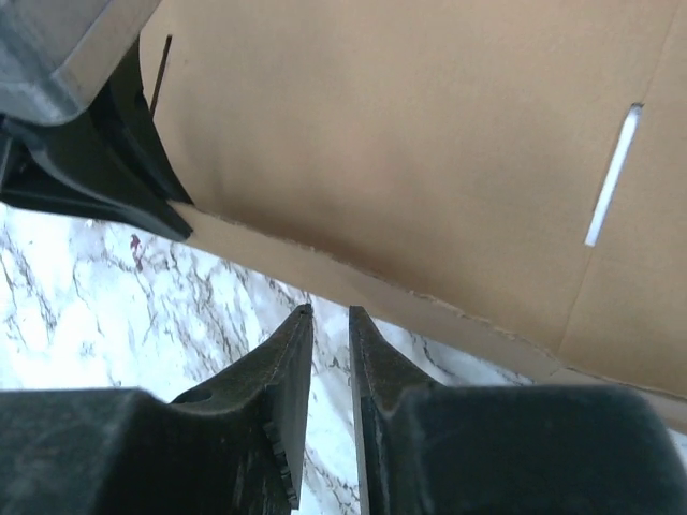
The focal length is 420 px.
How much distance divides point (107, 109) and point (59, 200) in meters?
0.05

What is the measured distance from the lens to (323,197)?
221 mm

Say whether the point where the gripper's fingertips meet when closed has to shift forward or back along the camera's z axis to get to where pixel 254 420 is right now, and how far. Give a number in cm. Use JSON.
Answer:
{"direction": "back", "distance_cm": 8.1}

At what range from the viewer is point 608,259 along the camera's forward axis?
0.17 m

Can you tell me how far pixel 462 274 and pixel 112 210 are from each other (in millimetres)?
162

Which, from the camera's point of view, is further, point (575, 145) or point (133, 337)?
point (133, 337)

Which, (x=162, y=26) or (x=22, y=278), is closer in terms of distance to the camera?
(x=162, y=26)

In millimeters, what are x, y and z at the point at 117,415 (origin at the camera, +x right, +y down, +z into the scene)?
(-19, 13, 35)

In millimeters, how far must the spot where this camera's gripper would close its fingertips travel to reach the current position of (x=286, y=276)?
69

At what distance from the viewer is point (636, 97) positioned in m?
0.17

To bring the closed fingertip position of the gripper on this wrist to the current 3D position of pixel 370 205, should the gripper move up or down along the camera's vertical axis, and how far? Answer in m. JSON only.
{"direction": "up", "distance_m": 0.047}

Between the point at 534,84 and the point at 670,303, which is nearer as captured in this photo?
the point at 670,303

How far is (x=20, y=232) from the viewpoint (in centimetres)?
31.7

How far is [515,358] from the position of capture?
0.575ft

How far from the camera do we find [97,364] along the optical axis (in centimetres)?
27.9

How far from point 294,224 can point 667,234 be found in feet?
0.55

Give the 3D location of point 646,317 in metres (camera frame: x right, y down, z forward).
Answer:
(0.118, 0.022, 0.164)

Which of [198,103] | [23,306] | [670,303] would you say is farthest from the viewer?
[23,306]

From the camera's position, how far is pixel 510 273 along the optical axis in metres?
0.18

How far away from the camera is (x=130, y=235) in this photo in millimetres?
273

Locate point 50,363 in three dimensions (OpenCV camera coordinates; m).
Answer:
(-0.211, 0.073, 0.297)

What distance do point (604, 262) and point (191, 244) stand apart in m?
0.20

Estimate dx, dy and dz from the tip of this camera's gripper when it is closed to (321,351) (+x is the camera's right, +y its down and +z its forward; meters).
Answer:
(-0.007, 0.027, 0.068)

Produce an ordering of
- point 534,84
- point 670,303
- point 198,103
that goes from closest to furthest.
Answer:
point 670,303 < point 534,84 < point 198,103

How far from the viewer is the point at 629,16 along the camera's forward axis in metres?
0.17

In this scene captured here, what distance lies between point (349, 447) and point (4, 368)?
28.4 centimetres
